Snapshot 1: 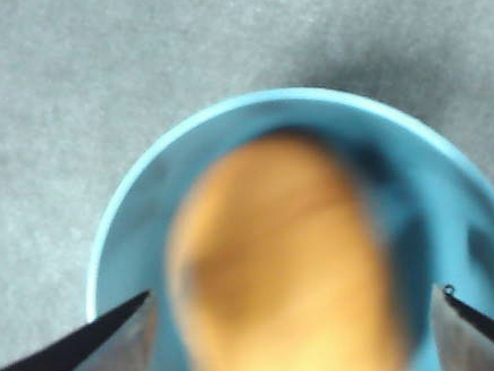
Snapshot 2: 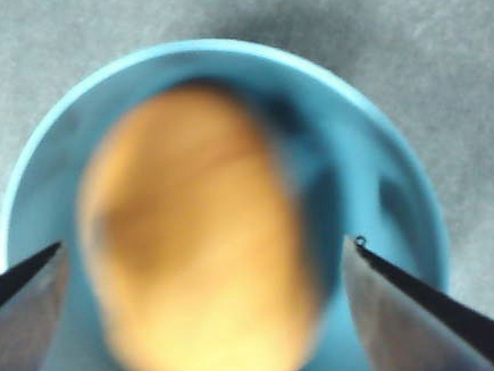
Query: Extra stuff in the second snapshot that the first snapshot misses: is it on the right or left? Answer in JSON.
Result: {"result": "right"}
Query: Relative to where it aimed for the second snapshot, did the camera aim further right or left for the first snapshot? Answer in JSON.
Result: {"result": "left"}
